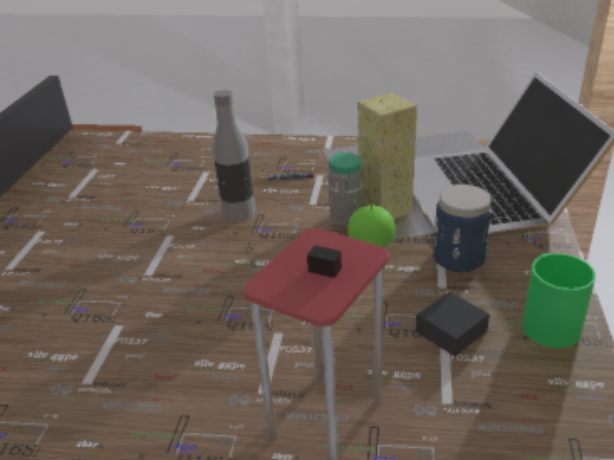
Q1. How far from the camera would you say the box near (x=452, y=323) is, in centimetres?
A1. 87.2 cm

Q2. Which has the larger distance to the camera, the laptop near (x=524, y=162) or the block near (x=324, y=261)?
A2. the laptop

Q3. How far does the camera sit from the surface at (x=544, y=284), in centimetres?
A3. 82.6 cm

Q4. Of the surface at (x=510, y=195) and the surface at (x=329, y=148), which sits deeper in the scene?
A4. the surface at (x=329, y=148)

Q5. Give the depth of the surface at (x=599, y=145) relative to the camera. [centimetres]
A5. 105.1 cm

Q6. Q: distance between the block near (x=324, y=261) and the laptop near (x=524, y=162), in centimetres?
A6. 71.4 cm

